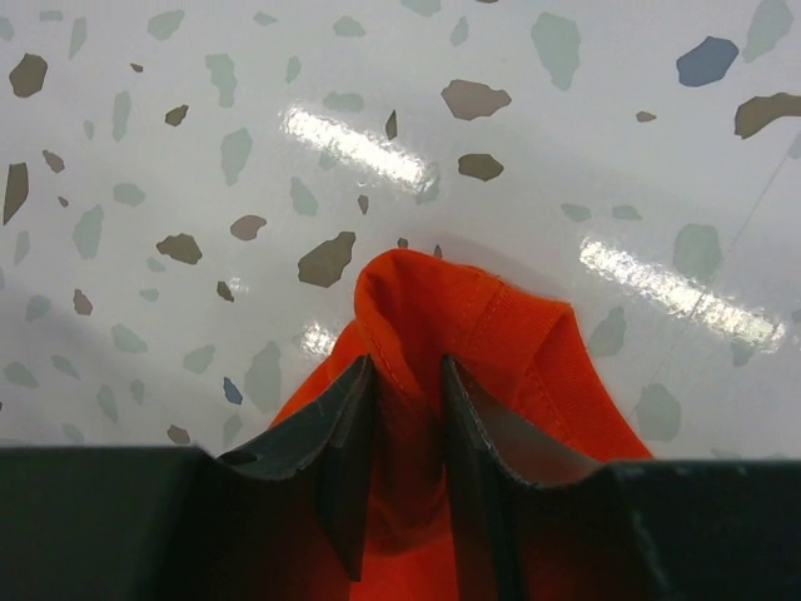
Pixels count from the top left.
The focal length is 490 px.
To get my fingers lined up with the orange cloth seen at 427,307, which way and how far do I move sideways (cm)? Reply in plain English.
Estimate: 0.7 cm to the right.

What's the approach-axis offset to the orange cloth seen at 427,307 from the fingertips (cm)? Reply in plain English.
1.6 cm forward.

